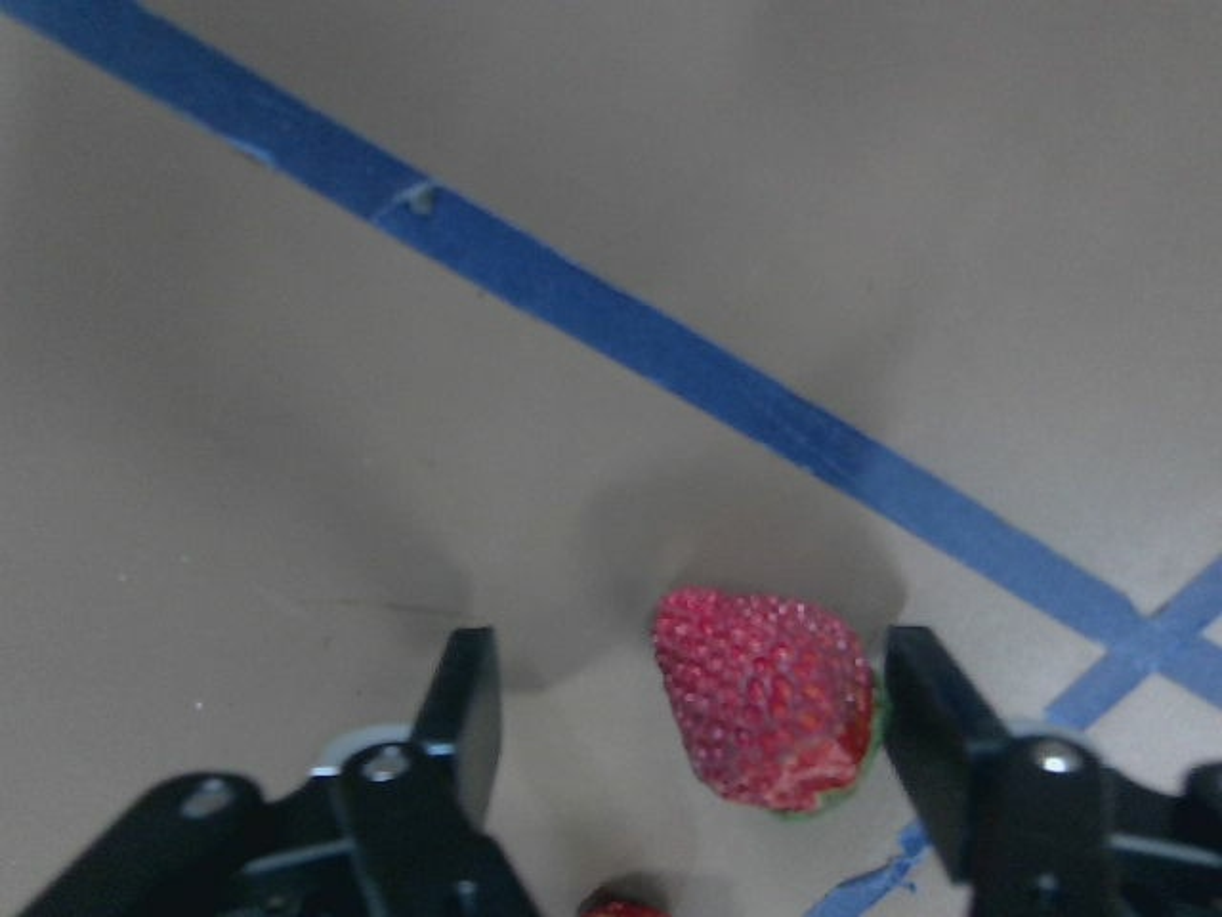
1. narrower than 3 inches, the strawberry near <770, 679>? True or false?
True.
2. The strawberry near <770, 679> is how far from the camera? Use inches. A rough figure will do.
About 5 inches.
